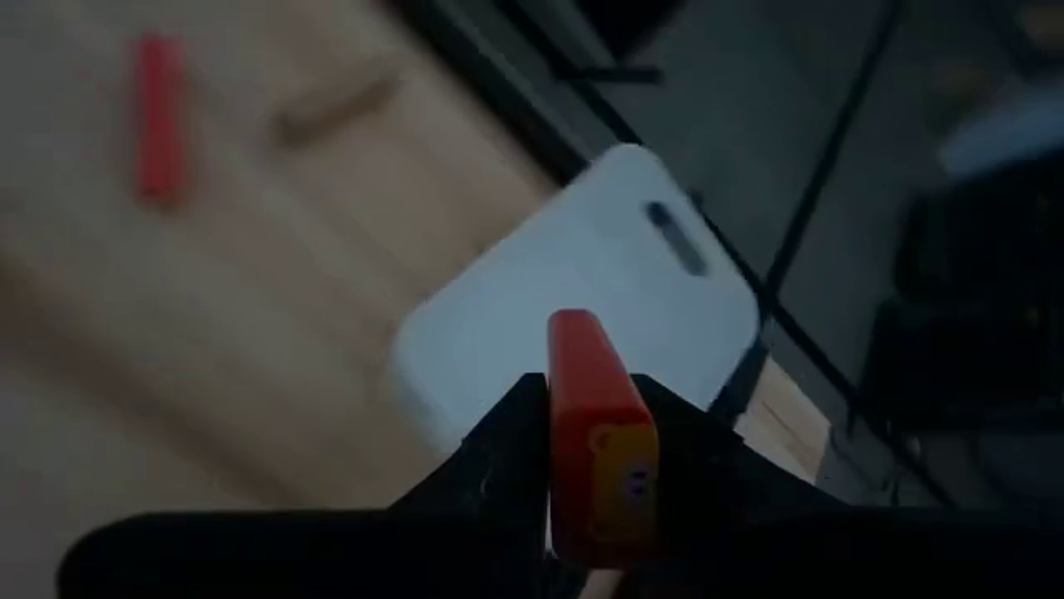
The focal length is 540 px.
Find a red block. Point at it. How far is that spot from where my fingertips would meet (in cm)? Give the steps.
Where the fingertips would meet: pixel (588, 394), depth ≈ 10.9 cm
Red block: pixel (592, 415), depth ≈ 7.6 cm
Ahead = object depth − fingertip depth = 7.6 − 10.9 = -3.3 cm
Right of the fingertips ≈ -0.3 cm
Down from the fingertips ≈ -0.3 cm
Total distance = √(ahead² + right² + down²) = √((-3.3)² + (-0.3)² + (-0.3)²) = 3.3 cm
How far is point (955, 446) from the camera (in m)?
2.052
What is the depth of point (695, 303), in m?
0.339
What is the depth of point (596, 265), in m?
0.304
